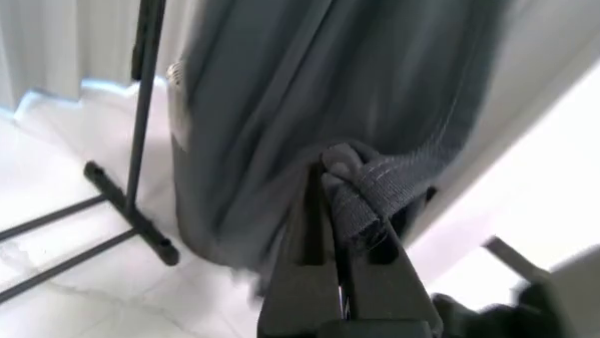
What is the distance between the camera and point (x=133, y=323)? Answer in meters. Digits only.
0.738
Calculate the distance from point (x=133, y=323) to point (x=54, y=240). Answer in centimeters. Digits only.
29.1
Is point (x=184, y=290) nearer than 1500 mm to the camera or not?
yes
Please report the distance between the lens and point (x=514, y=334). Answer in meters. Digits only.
0.384
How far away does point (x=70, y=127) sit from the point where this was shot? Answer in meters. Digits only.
1.063
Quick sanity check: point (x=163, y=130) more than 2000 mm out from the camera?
no
